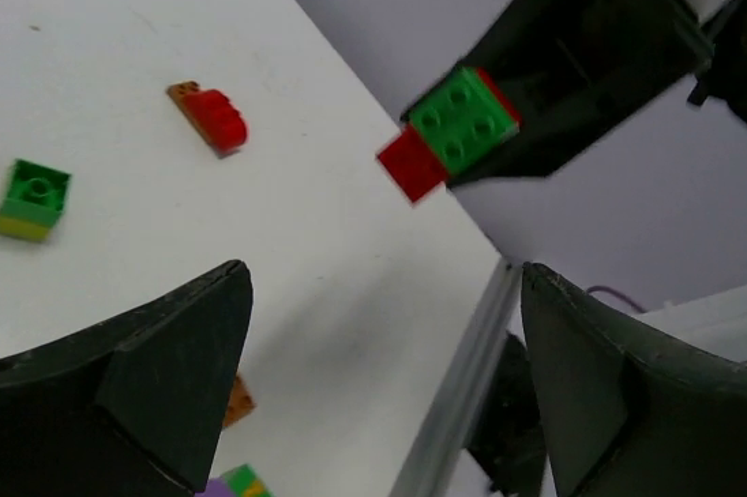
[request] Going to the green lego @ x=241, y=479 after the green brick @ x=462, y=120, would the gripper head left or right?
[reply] Left.
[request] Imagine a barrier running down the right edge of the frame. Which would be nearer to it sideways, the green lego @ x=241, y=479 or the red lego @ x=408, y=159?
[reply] The red lego.
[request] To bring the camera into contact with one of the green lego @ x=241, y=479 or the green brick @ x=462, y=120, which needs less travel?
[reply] The green brick.
